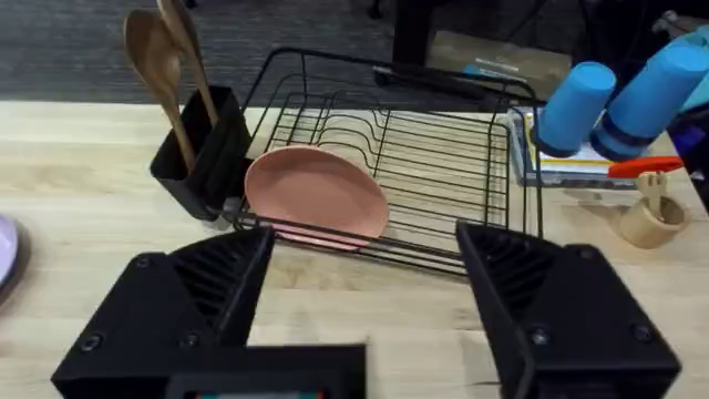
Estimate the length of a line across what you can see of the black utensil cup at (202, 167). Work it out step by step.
True size ≈ 14.5 cm
Endpoints: (180, 203), (239, 109)
Size in the image = √((239 − 180)² + (203 − 109)²) = 111 px
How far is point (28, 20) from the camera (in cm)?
227.2
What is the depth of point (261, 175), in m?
0.47
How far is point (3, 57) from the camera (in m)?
2.09
